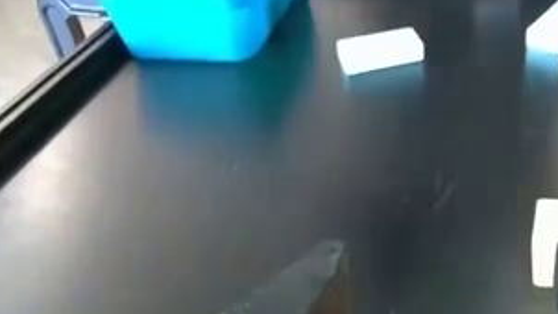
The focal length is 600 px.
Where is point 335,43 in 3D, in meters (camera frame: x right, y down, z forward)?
(0.047, -0.092, 0.490)

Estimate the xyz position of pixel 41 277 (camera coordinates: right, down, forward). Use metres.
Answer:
(-0.120, 0.063, 0.341)

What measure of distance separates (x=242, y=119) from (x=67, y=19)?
0.800 feet

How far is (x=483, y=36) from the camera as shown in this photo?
462 millimetres

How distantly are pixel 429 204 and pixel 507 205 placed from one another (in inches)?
1.69

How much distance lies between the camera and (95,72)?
507 mm

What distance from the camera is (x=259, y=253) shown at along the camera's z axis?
1.056 feet

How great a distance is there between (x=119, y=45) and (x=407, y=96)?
25.4 centimetres

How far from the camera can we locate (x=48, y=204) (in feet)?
1.286

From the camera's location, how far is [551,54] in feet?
1.386

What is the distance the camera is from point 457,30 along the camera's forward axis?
47.4cm

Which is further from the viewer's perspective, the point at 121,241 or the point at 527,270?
the point at 121,241

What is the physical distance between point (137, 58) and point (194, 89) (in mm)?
82

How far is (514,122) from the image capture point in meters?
0.367

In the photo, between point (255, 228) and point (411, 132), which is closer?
point (255, 228)

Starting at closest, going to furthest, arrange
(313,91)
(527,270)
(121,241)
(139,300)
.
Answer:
(527,270)
(139,300)
(121,241)
(313,91)

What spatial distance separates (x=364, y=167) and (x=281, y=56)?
16.0 centimetres

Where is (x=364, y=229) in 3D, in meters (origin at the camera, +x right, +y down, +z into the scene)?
(0.047, 0.039, 0.321)

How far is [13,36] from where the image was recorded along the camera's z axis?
2.828 metres

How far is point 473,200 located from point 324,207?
8.4 cm

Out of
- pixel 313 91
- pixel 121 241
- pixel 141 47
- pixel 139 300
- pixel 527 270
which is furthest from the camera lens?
pixel 141 47

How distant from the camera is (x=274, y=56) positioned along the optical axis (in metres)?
0.489

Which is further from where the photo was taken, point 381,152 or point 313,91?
point 313,91
